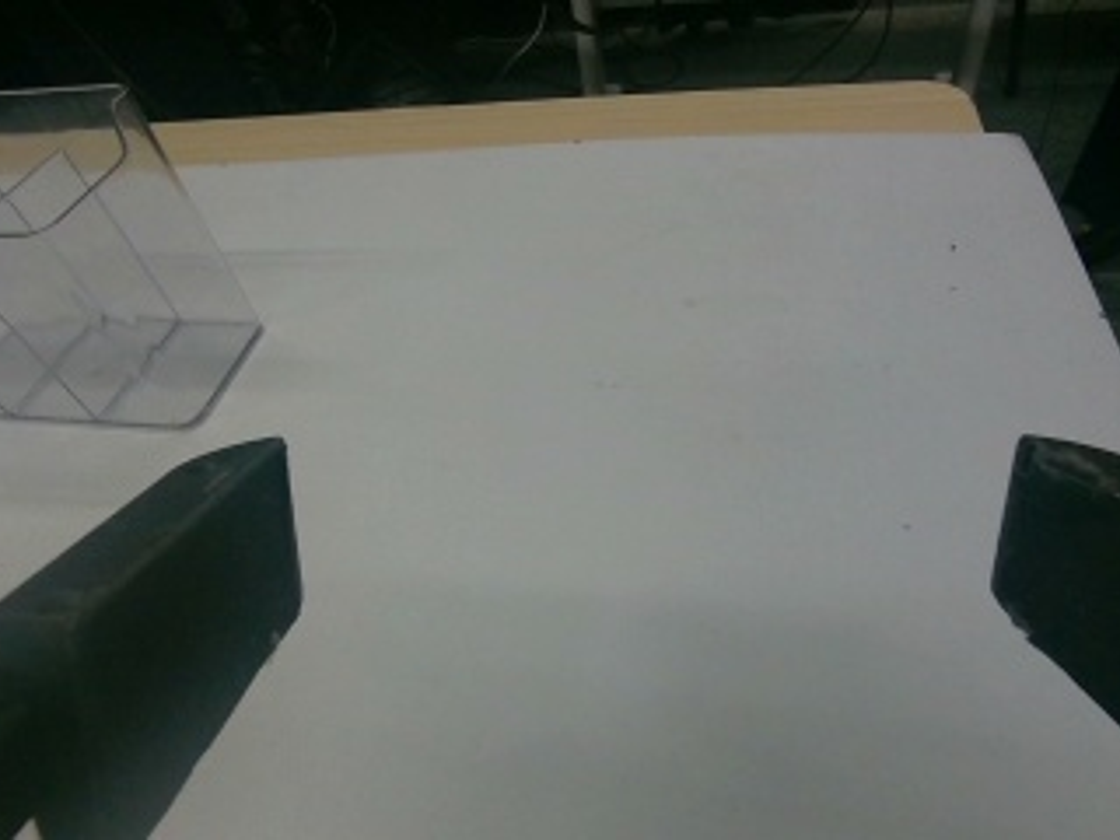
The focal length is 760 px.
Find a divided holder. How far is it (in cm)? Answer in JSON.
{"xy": [36, 285], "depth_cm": 23.5}
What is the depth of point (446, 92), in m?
1.77
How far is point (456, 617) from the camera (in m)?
0.21
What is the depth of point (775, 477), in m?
0.23
